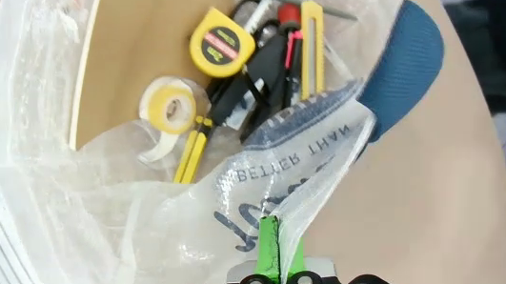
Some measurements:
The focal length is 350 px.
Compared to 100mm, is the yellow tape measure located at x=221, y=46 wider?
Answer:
No.
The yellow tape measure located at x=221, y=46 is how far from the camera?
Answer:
326mm.
